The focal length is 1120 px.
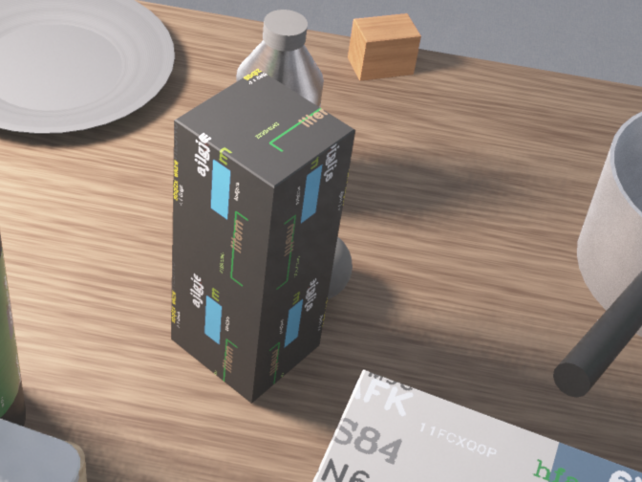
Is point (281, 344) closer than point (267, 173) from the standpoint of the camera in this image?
No

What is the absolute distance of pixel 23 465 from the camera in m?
0.571

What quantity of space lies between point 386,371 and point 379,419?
38.5 cm

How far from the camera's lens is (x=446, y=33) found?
7.511 ft

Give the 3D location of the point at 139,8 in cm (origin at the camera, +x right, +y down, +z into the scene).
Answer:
(-16.2, -20.7, 99.4)

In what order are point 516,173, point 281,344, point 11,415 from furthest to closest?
point 516,173 > point 281,344 > point 11,415

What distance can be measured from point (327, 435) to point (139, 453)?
0.396 ft

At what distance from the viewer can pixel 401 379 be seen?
761 millimetres

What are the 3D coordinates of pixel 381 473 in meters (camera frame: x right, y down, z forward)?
(0.020, 0.076, 0.366)

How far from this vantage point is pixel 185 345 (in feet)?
2.470

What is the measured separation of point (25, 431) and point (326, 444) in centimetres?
21.0

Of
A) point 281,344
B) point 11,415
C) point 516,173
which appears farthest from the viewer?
point 516,173

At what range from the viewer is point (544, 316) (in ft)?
2.674

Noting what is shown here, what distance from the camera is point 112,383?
0.733m

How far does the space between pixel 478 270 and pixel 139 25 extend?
377 mm

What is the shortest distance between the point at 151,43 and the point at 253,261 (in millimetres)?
387

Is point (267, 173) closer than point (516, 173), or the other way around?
point (267, 173)

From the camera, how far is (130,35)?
3.206ft

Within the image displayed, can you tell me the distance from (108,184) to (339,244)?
20.1 cm

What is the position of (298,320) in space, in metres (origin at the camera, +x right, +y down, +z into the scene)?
(-0.014, 0.051, 0.719)

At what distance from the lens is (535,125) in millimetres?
965

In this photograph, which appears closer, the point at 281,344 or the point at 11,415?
the point at 11,415

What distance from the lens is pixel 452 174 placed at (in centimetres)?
91.0
